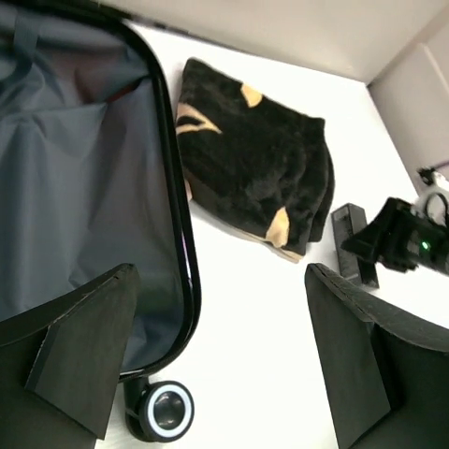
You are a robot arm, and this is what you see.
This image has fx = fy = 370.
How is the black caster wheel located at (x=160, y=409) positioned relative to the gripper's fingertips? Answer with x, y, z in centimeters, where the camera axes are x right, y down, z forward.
(-6.3, 15.0, 18.7)
